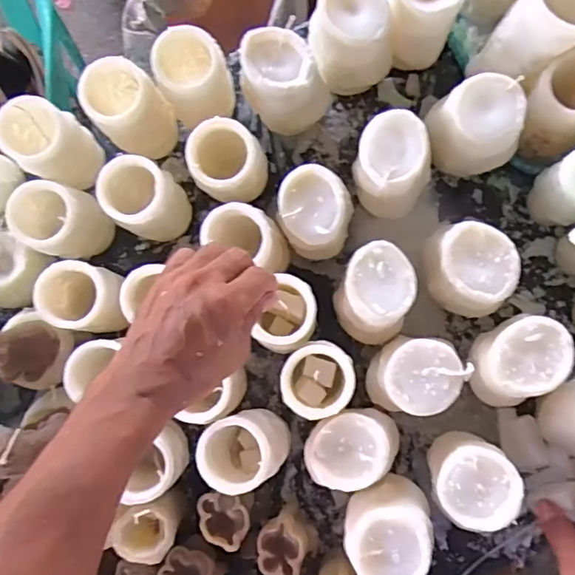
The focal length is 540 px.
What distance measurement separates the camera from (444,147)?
495mm

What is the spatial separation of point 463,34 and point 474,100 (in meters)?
0.146

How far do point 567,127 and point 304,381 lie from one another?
32.4 centimetres

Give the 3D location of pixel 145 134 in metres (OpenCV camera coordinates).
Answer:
(-0.136, -0.147, 0.515)

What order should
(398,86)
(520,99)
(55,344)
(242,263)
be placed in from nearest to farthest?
(242,263), (520,99), (55,344), (398,86)

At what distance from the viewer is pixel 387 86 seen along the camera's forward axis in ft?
1.827

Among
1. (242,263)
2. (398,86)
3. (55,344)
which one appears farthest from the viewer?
(398,86)

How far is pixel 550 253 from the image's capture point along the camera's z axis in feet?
1.755

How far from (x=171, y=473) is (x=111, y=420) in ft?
0.423

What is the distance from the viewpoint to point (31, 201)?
1.621ft

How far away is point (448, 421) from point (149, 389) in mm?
304

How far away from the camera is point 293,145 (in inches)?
22.14

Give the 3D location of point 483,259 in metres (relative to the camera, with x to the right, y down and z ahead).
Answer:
(0.161, -0.023, 0.439)

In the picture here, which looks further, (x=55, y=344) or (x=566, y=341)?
(x=55, y=344)

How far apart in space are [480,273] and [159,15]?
64.8 centimetres

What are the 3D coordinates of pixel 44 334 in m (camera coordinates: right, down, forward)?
(-0.220, 0.043, 0.486)

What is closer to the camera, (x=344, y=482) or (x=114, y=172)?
(x=344, y=482)

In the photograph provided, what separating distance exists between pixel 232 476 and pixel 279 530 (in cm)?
6.1

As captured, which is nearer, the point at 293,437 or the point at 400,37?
the point at 400,37

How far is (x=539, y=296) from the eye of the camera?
1.740ft

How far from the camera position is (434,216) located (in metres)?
0.547

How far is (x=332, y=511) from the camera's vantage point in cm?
52.3

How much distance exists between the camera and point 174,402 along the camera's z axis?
0.355 meters
